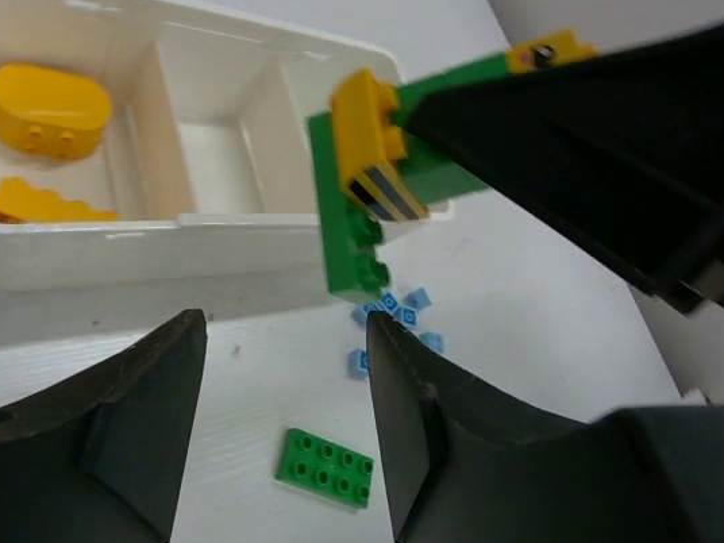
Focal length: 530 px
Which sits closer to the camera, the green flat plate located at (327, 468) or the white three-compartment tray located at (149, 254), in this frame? The white three-compartment tray is nearer the lens.
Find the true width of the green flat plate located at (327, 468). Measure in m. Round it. That'd be about 0.03 m.
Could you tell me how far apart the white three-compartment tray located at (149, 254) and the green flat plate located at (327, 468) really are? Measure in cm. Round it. ~17 cm
